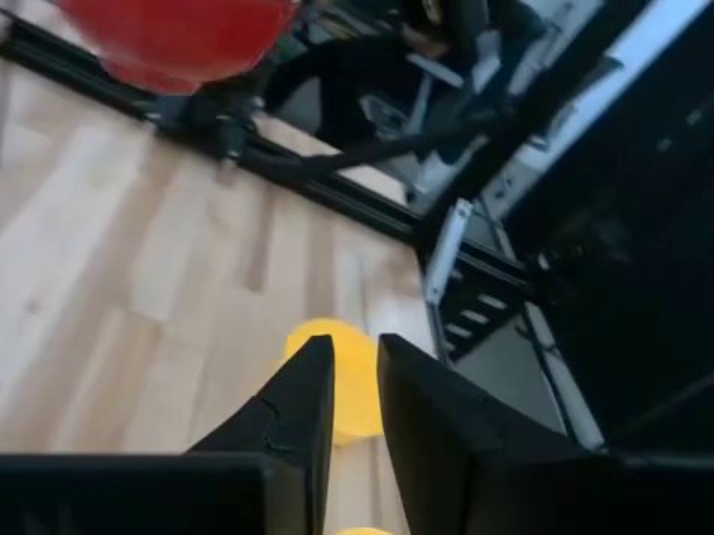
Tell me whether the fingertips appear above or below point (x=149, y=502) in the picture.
above
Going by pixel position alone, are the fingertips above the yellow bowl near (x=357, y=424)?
yes
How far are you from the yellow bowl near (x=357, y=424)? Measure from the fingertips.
353 millimeters
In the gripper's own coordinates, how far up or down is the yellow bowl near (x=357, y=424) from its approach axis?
down: 223 millimeters
